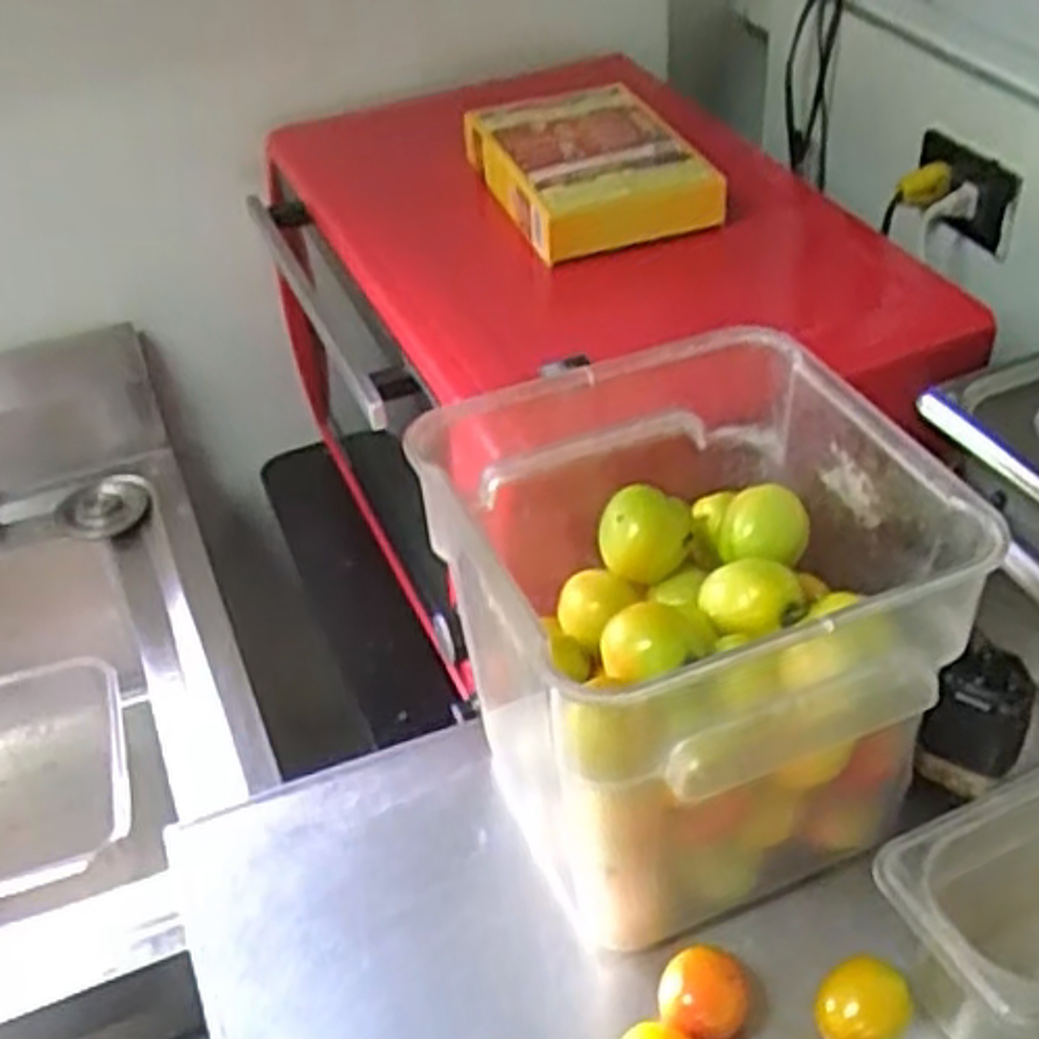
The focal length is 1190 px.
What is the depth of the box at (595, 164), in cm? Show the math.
Endpoints: (495, 201), (702, 154)
True size ≈ 16.2 cm
Size in pixels = √((702 − 495)² + (201 − 154)²) = 212 px
Distance from the camera = focal length × true size ÷ size in pixels = 1190 × 16.2 ÷ 212 = 90.9 cm
